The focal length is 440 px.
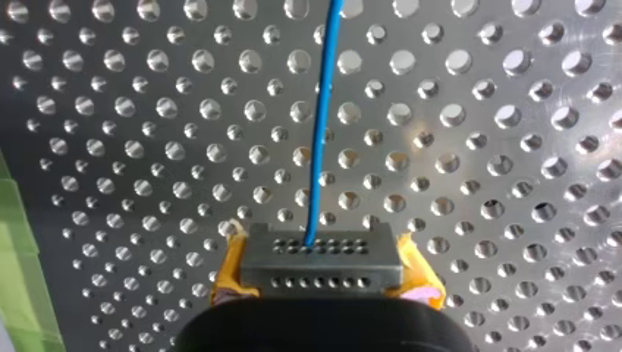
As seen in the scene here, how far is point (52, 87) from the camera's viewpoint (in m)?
0.20

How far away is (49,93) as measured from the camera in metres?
0.20

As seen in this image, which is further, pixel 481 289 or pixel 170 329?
pixel 170 329

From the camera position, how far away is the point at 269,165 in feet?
0.64

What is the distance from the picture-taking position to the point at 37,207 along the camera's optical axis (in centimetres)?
23.3

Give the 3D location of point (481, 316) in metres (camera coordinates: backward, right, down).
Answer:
(-0.213, 0.081, 0.061)

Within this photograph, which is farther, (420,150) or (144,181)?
(144,181)

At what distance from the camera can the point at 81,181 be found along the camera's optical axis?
0.22m

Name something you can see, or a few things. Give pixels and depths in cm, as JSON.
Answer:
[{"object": "grey drilled block", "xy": [323, 261], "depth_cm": 10.7}]

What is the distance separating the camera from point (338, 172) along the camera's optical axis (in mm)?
192

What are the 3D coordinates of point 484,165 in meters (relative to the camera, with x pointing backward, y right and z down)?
(-0.179, 0.069, -0.009)

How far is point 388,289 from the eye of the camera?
0.11 metres

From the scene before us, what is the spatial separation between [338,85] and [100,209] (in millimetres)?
138

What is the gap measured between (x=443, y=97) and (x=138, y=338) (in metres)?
0.22

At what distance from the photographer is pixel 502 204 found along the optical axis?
0.607 ft

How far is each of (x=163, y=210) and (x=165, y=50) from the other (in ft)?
0.26

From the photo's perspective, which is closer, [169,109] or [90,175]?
[169,109]

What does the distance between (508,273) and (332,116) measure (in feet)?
0.35
